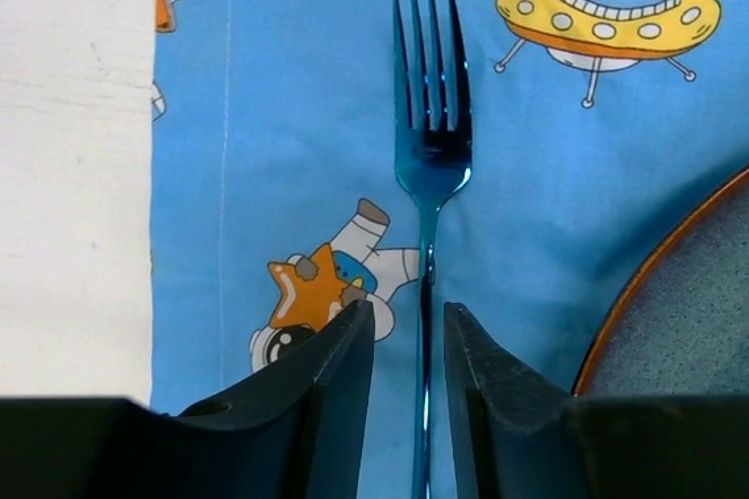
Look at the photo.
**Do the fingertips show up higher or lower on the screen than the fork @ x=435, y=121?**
lower

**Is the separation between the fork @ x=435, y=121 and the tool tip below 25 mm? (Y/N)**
N

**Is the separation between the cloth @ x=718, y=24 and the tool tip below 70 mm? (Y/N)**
N

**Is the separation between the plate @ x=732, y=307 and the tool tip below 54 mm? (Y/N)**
N

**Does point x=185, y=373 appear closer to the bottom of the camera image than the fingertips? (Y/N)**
Y

